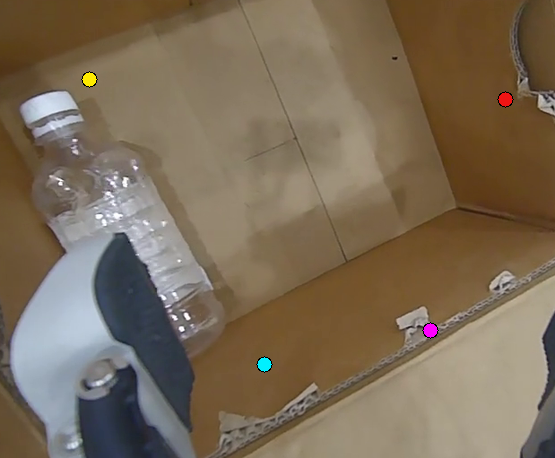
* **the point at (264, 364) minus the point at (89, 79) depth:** -0.055 m.
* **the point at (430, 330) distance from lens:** 0.213 m.
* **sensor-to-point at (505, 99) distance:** 0.247 m.
